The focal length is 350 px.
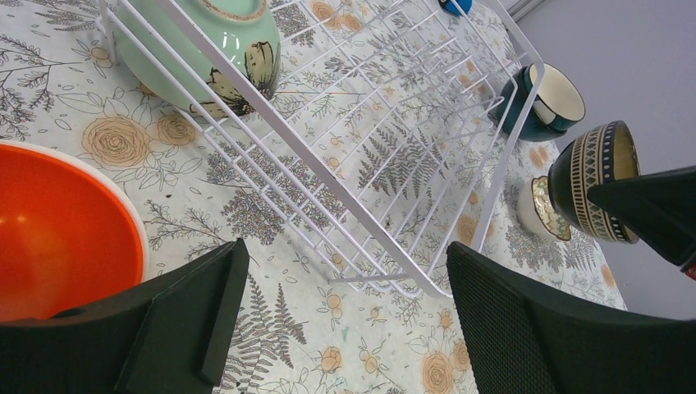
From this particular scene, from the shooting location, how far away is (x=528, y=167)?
584 millimetres

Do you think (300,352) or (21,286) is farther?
(300,352)

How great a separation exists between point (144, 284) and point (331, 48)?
370 millimetres

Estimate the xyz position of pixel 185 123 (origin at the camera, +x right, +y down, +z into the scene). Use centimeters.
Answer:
(-12.8, -6.0, 27.4)

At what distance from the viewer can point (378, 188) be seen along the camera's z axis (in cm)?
36.9

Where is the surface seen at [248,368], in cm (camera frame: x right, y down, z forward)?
(-6.9, 11.3, 23.7)

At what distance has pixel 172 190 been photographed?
250mm

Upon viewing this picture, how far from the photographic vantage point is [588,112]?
691 mm

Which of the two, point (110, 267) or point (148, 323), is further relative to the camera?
point (110, 267)

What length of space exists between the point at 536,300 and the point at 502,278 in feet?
0.054

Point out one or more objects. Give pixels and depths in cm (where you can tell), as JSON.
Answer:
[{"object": "pale green bowl", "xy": [213, 33]}, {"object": "orange bowl", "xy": [57, 230], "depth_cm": 18.0}]

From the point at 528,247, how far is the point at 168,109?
0.471 m

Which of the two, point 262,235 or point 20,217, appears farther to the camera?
point 262,235

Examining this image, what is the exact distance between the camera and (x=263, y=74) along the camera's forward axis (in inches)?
10.07

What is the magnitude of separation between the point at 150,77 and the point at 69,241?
0.116 m

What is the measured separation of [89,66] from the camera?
0.248 meters

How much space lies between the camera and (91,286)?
0.571ft

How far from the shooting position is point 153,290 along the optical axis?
8.9cm
